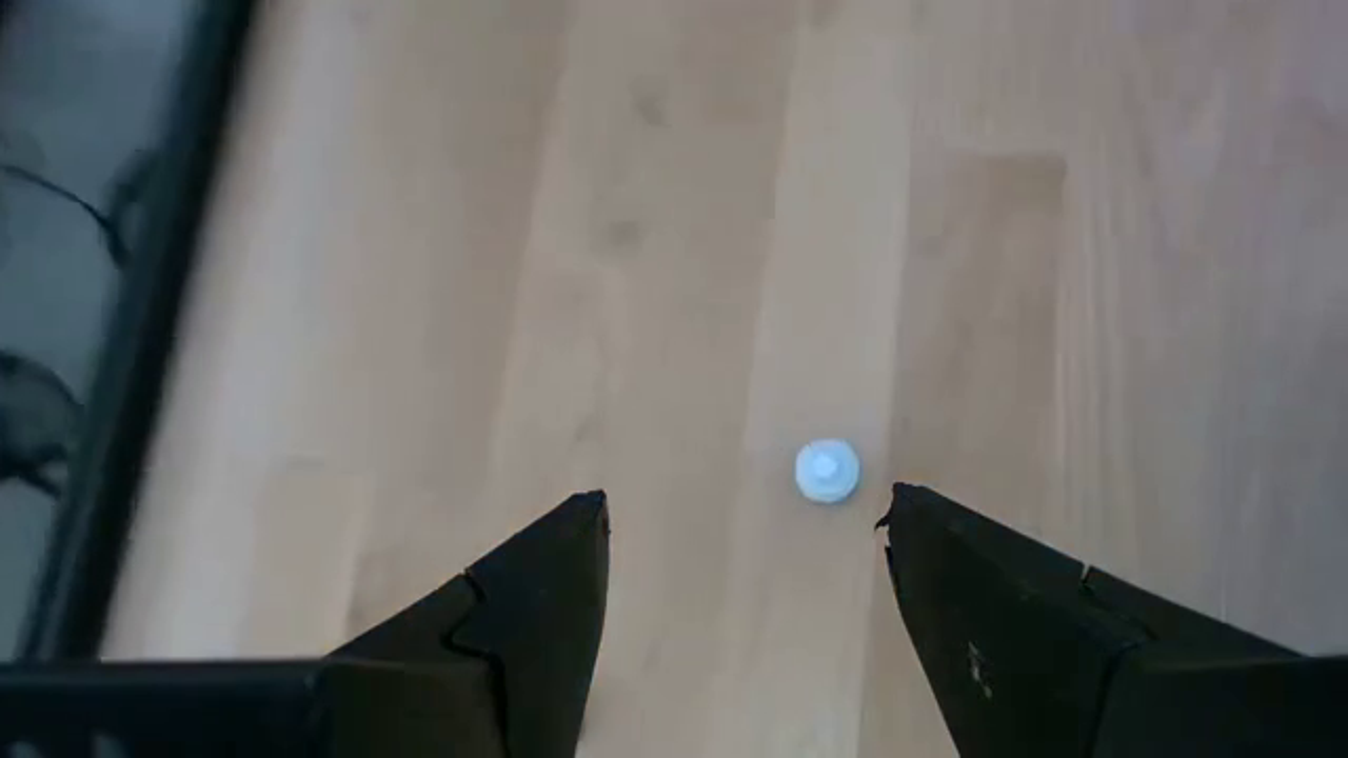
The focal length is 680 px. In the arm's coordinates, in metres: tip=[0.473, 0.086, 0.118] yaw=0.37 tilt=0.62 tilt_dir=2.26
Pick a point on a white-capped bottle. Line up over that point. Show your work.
White-capped bottle: pixel (826, 470)
Spot straight below the gripper: (793, 529)
Offset right in the image ≈ 0.013 m
Offset up in the image ≈ 0.014 m
Image right, in the arm's axes = (cos(yaw), sin(yaw)) = (cos(0.37), sin(0.37)) = (0.932, 0.362)
Image up, in the arm's axes = (-sin(yaw), cos(yaw)) = (-0.362, 0.932)
Move = offset right × image right + offset up × image up = 0.013 × (0.932, 0.362) + 0.014 × (-0.362, 0.932) = (0.007, 0.018) m
Goal = tip + move = (0.473, 0.086) + (0.007, 0.018) = (0.480, 0.104) m
Distance to move = √(0.007² + 0.018²) = 0.019 m
Lined up already (within 0.02 m)? 0.019 < 0.02, so yes
